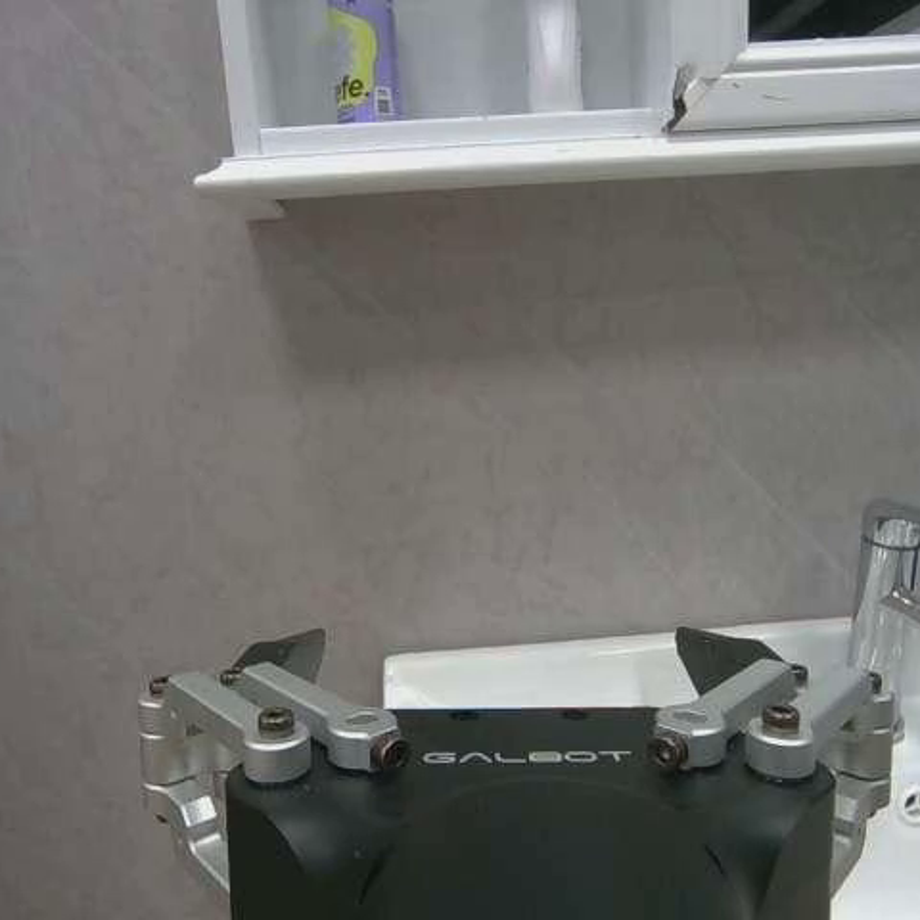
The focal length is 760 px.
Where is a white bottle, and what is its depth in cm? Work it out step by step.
Position in the image: (552, 41)
Opposite edges: (527, 57), (578, 54)
Size in pixels = sqrt((578 - 527)^2 + (57 - 54)^2) = 51 px
Real size: about 3.4 cm
Distance = focal length * real size / size in pixels = 760 * 3.4 / 51 = 50.7 cm
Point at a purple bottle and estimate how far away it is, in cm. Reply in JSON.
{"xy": [359, 56], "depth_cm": 49.1}
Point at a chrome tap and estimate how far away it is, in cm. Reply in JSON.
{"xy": [905, 575], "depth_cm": 56.1}
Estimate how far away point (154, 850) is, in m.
0.69
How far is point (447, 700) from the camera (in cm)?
62.1
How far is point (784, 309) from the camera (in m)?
0.61
